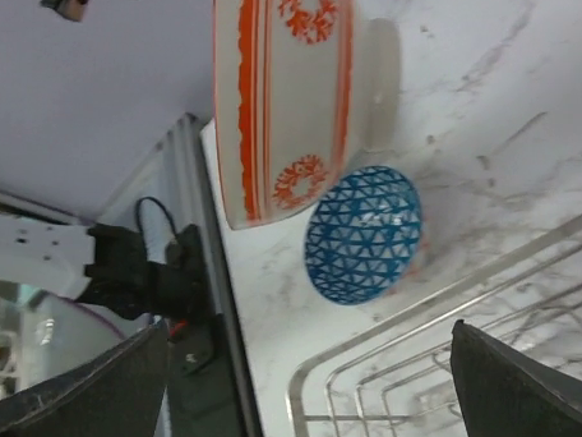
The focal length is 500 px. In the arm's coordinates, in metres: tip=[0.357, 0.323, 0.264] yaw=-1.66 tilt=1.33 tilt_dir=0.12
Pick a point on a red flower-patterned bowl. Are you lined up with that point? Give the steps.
Red flower-patterned bowl: at (308, 69)
Where the gripper would land if lowered straight down: (558, 409)
Error right in the picture ~ 0.023 m (measured parallel to the ground, though from here the point appears left of the landing spot)
Error up in the picture ~ 0.069 m
Picture right, in the arm's axes = (cos(yaw), sin(yaw)) = (cos(-1.66), sin(-1.66)) = (-0.089, -0.996)
Picture up, in the arm's axes = (-sin(yaw), cos(yaw)) = (0.996, -0.089)
Move = error right * picture right + error up * picture up = 0.023 * (-0.089, -0.996) + 0.069 * (0.996, -0.089) = (0.067, -0.029) m
New position = tip + move = (0.357, 0.323) + (0.067, -0.029) = (0.424, 0.294) m
Length of the move = sqrt(0.067**2 + (-0.029)**2) = 0.073 m
Lined up (within 0.02 m)? 0.073 >= 0.02, so no
